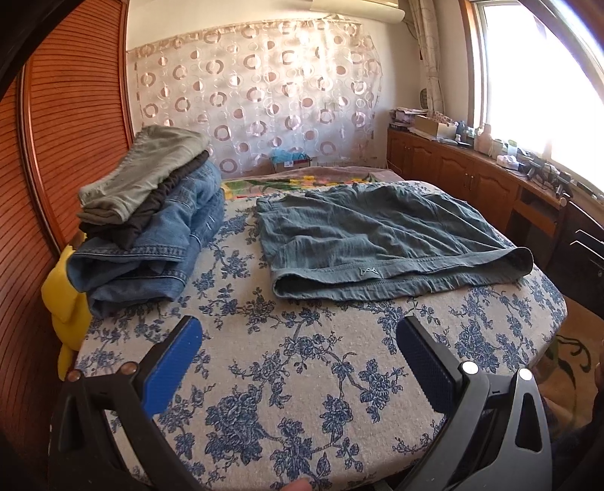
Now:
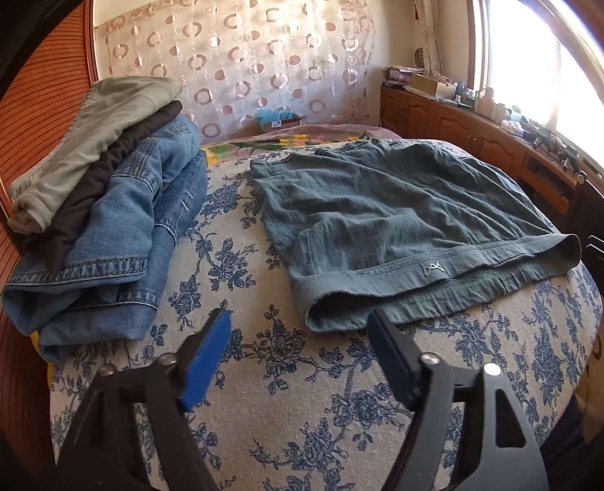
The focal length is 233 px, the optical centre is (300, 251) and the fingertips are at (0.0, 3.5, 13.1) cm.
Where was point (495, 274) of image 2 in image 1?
[425, 278]
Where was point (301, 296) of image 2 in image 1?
[272, 279]
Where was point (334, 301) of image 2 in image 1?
[291, 281]
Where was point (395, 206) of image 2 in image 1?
[354, 232]
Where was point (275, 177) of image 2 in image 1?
[272, 212]
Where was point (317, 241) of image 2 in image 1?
[290, 252]
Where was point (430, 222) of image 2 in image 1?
[376, 242]
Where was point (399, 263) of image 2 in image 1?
[343, 267]
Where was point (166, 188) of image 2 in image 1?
[196, 213]
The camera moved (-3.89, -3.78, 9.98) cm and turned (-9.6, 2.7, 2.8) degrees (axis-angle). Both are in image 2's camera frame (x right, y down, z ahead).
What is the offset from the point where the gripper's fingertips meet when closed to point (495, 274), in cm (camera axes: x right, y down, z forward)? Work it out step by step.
In image 1: (425, 278)
Lens distortion: too large to triangulate
Depth ≈ 15.6 cm
Right of the camera ≈ 17.8 cm
Down from the camera ≈ 2.1 cm
Offset = (right, down, depth) − fingertips = (17.8, 2.1, 15.6) − (0.0, 3.5, 13.1) = (17.8, -1.4, 2.5) cm
Would closing now pinch that exact spot? no
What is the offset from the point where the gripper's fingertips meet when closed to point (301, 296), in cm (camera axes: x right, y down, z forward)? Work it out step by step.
In image 1: (272, 279)
Lens distortion: small
Corrected for the turn = (272, 279) rotated by (9.6, -2.7, -2.8) degrees = (261, 241)
Disparity in y = 241 − 296 = -55 px
Pixels from centre = 241 − 251 = -10 px
Depth = (focal length × move down − pixels from centre × move ahead) / disparity = (233 × (-3.78) − (-10) × 9.98) / (-55) = (-880.74 − (-99.8)) / (-55) = -780.94 / (-55) = 14.2 cm
Right of the camera = (x − centre x) × depth / focal length = (301 − 300) × 14.2 / 233 = 0.1 cm
Down from the camera = (y − centre y) × depth / focal length = (296 − 251) × 14.2 / 233 = 2.7 cm
Offset = (right, down, depth) − fingertips = (0.1, 2.7, 14.2) − (0.0, 3.5, 13.1) = (0.1, -0.8, 1.1) cm
Would closing now pinch that exact spot? maybe
